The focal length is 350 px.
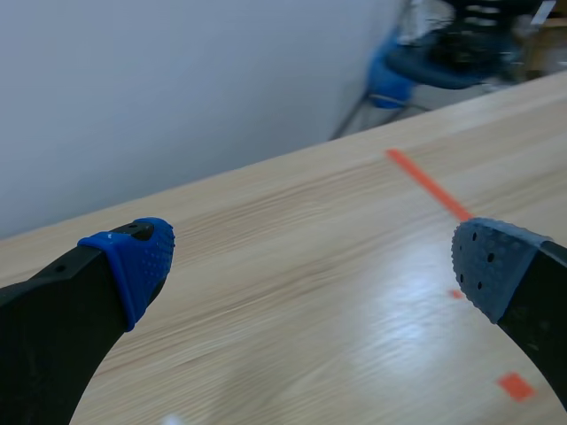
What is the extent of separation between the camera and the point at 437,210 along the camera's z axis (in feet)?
1.380

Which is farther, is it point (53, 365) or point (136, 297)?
point (136, 297)

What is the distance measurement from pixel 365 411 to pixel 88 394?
0.232 meters

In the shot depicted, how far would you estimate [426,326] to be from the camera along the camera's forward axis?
1.048 feet

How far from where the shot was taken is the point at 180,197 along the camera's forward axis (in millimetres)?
456

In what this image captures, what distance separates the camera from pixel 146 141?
677mm

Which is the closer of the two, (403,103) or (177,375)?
(177,375)

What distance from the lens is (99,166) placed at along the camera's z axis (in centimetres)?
59.2

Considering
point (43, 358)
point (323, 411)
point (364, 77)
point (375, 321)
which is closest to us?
point (43, 358)

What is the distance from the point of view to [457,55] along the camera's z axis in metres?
1.361

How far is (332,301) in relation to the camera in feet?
1.125

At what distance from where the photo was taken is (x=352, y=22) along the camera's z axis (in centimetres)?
137.8

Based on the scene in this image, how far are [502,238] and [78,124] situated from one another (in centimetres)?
60.0

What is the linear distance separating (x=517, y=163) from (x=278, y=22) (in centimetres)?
74.1

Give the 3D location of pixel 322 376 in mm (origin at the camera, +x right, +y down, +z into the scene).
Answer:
(31, 133, 293)

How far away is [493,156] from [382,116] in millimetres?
1594

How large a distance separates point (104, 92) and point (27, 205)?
0.691 feet

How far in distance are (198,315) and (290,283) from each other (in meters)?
0.096

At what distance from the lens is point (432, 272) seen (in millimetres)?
360

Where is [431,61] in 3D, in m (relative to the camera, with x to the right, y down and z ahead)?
(0.613, -0.671, 1.465)

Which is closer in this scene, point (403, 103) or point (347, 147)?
point (347, 147)

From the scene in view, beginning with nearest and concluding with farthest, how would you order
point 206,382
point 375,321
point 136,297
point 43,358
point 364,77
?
1. point 43,358
2. point 136,297
3. point 206,382
4. point 375,321
5. point 364,77

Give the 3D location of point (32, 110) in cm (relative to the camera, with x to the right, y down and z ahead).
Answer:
(-34.2, -14.7, 46.3)
